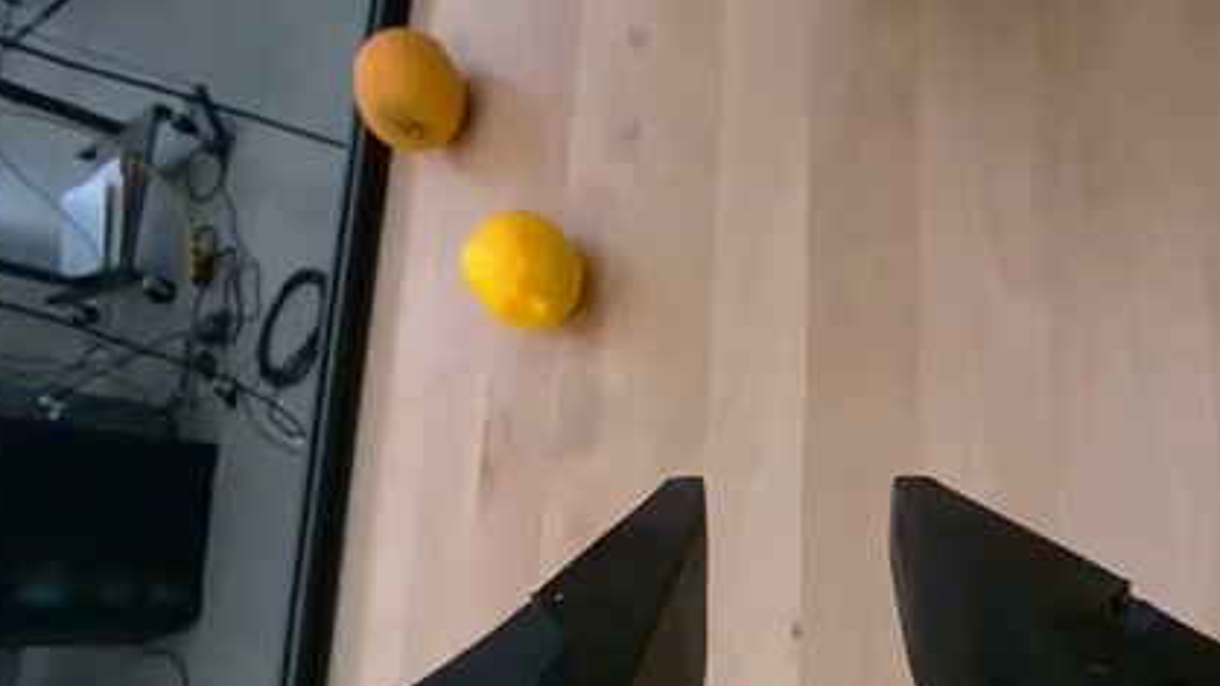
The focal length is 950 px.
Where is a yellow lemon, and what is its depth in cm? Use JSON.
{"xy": [523, 272], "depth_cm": 41.9}
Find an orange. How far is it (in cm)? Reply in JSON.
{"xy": [407, 83], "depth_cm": 50.6}
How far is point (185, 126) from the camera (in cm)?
301.3
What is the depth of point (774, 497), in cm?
36.3
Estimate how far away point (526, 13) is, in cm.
52.6
